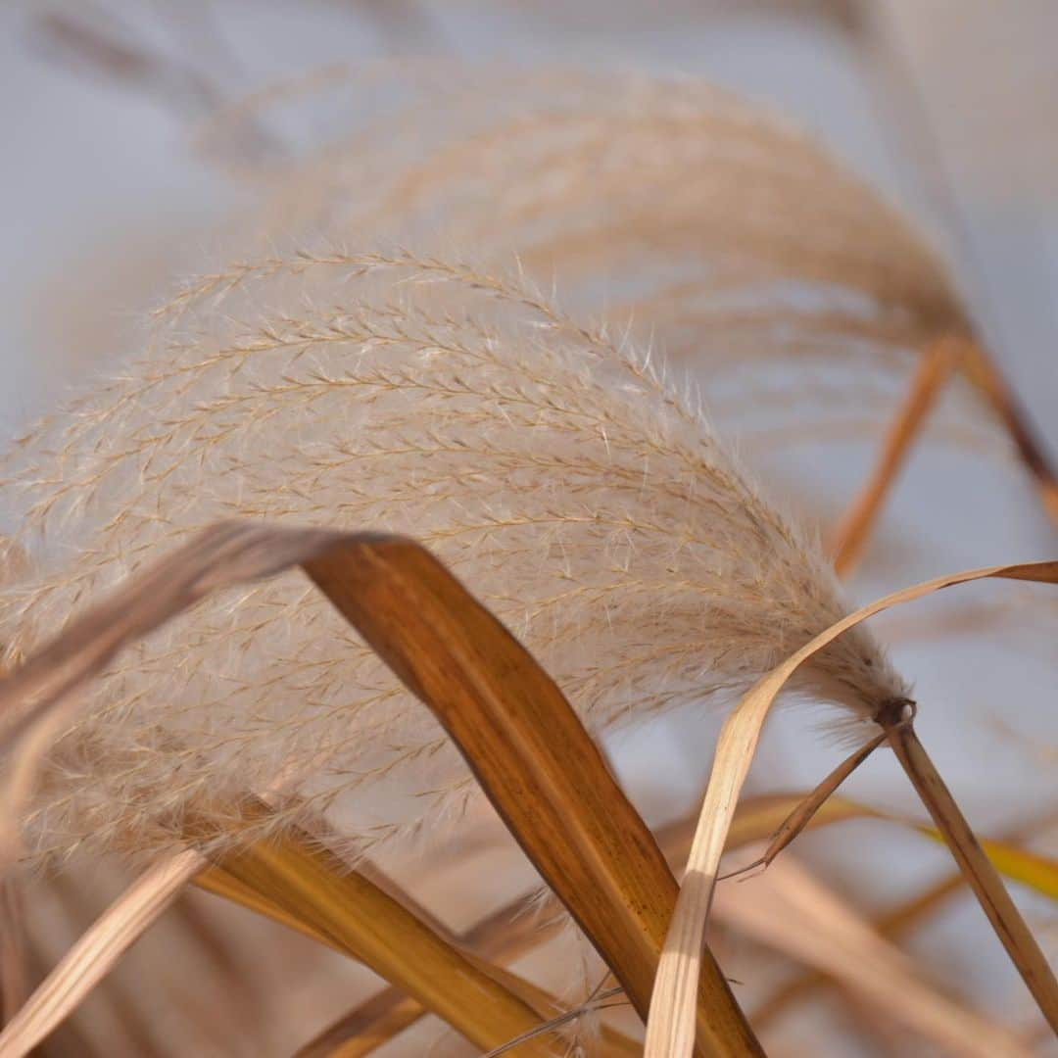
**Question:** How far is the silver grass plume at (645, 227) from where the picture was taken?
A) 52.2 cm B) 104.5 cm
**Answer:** A) 52.2 cm

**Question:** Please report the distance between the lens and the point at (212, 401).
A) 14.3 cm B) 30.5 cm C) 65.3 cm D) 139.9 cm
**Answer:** B) 30.5 cm

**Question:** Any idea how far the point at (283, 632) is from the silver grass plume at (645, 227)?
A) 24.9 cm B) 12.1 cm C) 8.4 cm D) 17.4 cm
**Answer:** A) 24.9 cm

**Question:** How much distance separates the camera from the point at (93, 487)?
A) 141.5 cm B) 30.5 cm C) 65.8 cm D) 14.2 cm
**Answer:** B) 30.5 cm

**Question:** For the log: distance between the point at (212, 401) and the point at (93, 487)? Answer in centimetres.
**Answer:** 2.3 cm.

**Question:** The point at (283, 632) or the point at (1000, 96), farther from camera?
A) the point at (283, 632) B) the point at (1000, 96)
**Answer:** B) the point at (1000, 96)

